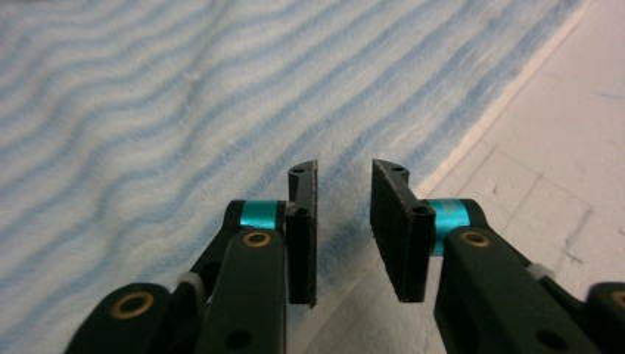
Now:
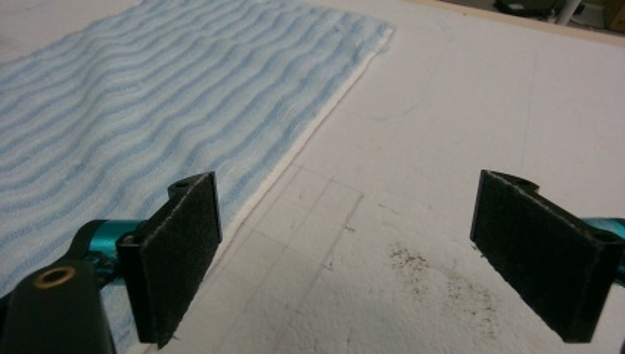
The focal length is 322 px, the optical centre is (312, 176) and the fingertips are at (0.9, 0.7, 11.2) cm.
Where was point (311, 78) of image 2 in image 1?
[504, 19]
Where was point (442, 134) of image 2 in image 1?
out of view
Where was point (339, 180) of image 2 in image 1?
[553, 179]
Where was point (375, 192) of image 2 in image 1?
[610, 209]
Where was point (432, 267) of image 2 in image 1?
out of view
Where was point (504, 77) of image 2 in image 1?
out of view
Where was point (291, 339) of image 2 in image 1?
out of view
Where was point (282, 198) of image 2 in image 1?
[470, 188]
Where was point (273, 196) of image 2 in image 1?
[457, 183]
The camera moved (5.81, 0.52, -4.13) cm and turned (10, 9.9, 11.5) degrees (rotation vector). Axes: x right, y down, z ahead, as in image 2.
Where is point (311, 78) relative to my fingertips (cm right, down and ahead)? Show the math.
Match in image 1: (504, 19)
Lens distortion: small
With the camera's turn undone = (504, 19) rotated by (-10, -9.9, -11.5) degrees = (401, 67)
Parallax in x = 401 − 311 = 90 px
Pixels from centre = 401 − 312 = 89 px
Depth = (focal length × move right − pixels from centre × move ahead) ÷ parallax = (322 × 5.81 − 89 × (-4.13)) ÷ 90 = (1870.82 − (-367.57)) ÷ 90 = 2238.39 ÷ 90 = 24.9 cm
Right of the camera = (x − centre x) × depth ÷ focal length = (311 − 312) × 24.9 ÷ 322 = -0.1 cm
Down from the camera = (y − centre y) × depth ÷ focal length = (78 − 176) × 24.9 ÷ 322 = -7.6 cm
Offset = (right, down, depth) − fingertips = (-0.1, -7.6, 24.9) − (0.9, 0.7, 11.2) = (-1.0, -8.3, 13.7) cm
If I closed now, would that point be between the fingertips? no
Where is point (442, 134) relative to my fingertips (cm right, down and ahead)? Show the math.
Match in image 1: out of view, so can't triangulate
Depth ≈ 20.6 cm
Right of the camera = (x − centre x) × depth ÷ focal length = (442 − 312) × 20.6 ÷ 322 = 8.3 cm
Down from the camera = (y − centre y) × depth ÷ focal length = (134 − 176) × 20.6 ÷ 322 = -2.7 cm
Offset = (right, down, depth) − fingertips = (8.3, -2.7, 20.6) − (0.9, 0.7, 11.2) = (7.4, -3.4, 9.4) cm
If I closed now, would that point be between the fingertips? no
